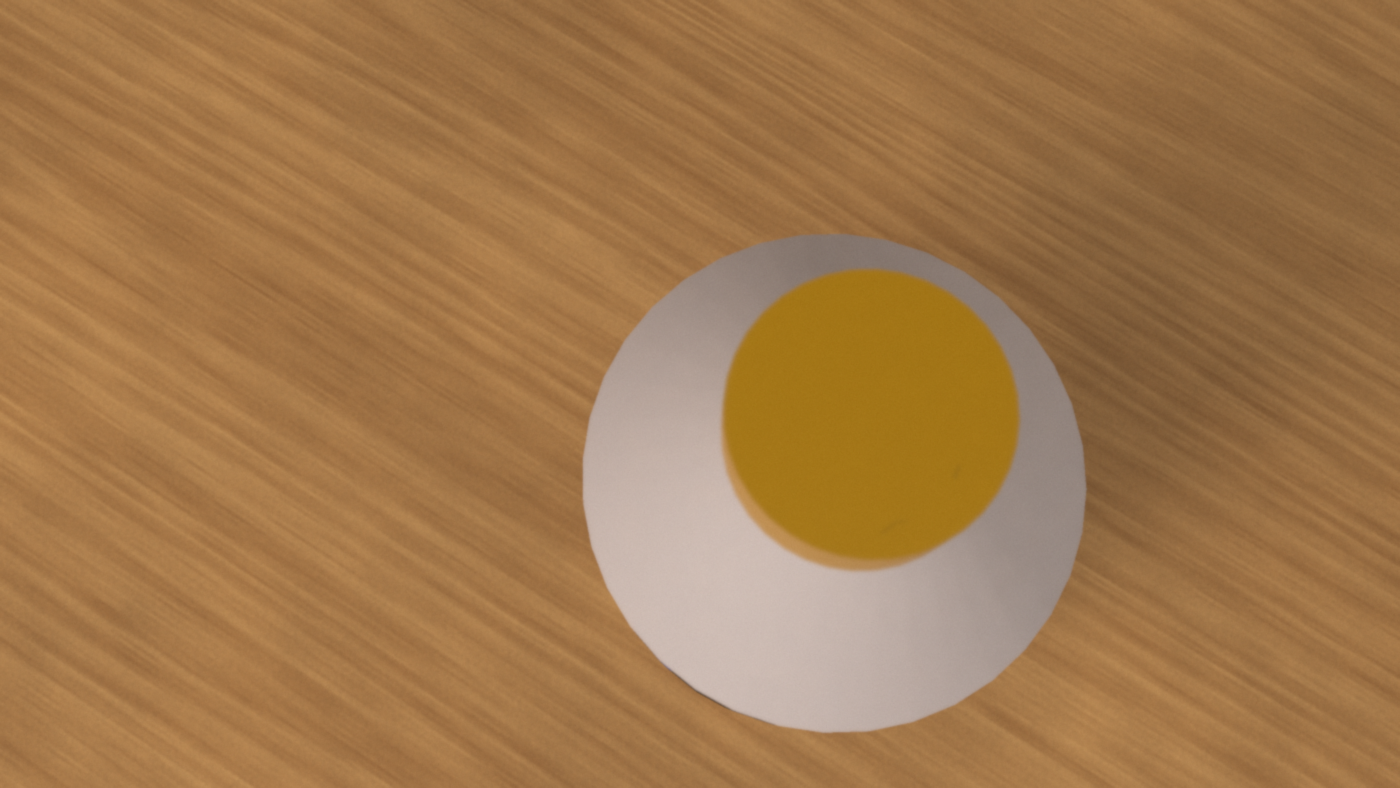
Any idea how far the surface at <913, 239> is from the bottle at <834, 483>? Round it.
16 cm
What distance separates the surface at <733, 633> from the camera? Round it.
17 cm
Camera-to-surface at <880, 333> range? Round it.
15 cm
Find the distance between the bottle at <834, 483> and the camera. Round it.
15 cm
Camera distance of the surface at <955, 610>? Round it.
17 cm
